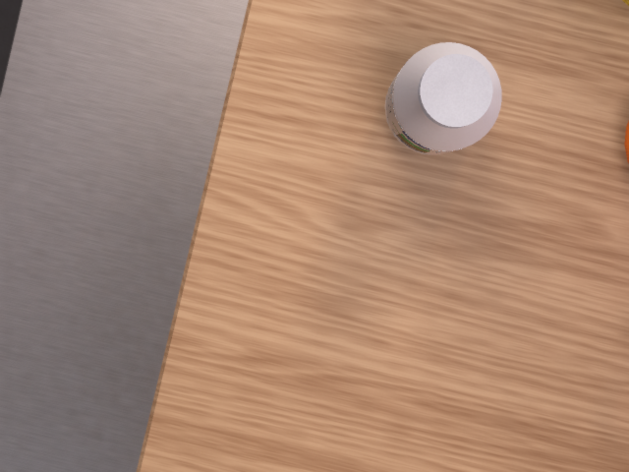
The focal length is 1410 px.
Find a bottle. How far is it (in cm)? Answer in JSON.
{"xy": [443, 99], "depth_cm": 58.0}
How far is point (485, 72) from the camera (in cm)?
58.0
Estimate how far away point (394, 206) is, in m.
0.701
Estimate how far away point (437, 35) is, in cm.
69.8
